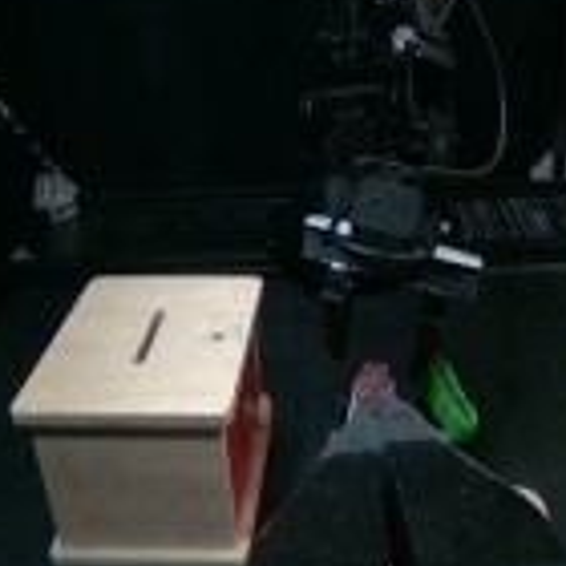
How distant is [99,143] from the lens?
3.533 ft

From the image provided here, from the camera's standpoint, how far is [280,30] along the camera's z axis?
1.00m

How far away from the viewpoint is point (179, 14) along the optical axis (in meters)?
1.01

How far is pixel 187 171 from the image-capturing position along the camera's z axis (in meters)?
1.09

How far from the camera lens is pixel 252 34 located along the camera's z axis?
3.323 ft

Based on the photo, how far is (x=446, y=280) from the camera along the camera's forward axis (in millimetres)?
493

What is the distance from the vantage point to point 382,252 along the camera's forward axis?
0.47 m
